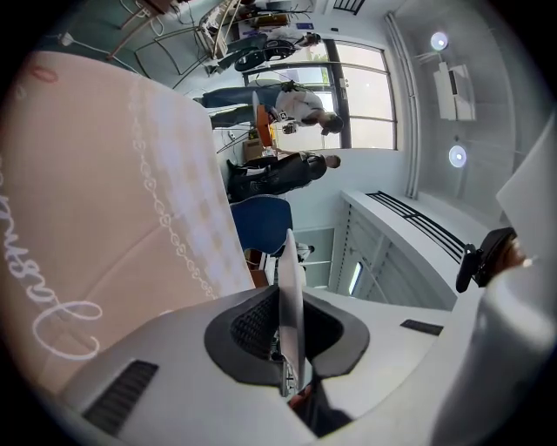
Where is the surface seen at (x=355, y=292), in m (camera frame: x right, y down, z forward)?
(2.010, 1.874, 2.952)

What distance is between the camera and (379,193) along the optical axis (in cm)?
326.0

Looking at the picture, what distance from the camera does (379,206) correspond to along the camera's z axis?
7.418 ft

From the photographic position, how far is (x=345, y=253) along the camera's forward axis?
13.455 feet

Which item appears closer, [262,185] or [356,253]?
[262,185]

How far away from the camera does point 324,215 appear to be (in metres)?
3.80

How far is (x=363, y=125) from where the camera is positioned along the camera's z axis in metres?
2.78

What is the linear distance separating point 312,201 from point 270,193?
2.79 meters

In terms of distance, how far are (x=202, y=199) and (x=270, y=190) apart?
0.84 metres

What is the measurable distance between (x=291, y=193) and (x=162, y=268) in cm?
357.5

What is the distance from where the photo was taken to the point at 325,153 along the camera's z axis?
3078mm

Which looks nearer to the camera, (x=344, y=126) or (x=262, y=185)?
(x=262, y=185)

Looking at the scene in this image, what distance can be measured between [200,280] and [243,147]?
2.79m

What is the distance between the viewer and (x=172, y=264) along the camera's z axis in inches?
5.68

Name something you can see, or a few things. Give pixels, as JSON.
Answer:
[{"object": "plate", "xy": [291, 257]}, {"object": "cloth", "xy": [105, 192]}]

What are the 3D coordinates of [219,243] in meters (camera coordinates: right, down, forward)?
(-0.132, 0.048, 0.273)

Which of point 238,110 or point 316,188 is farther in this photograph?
point 316,188

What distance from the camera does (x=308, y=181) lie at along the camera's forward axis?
0.89 metres
